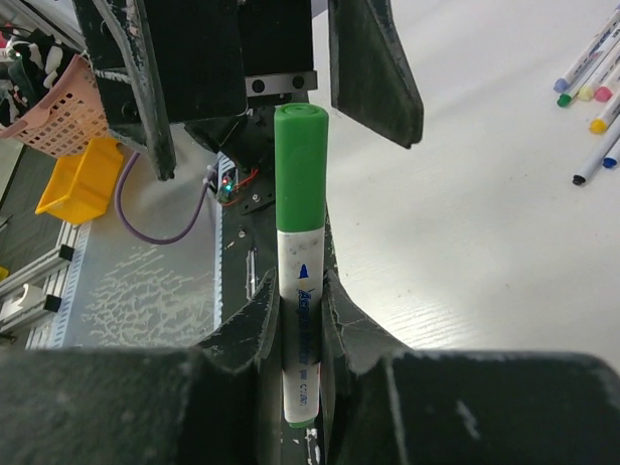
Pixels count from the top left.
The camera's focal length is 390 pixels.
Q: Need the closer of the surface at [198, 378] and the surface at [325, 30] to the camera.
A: The surface at [198, 378]
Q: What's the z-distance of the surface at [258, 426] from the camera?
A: Around 6.0 centimeters
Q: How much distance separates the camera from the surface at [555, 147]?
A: Around 35.7 centimeters
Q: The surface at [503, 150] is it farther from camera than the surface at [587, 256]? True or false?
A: True
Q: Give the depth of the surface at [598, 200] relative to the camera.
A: Around 31.9 centimeters
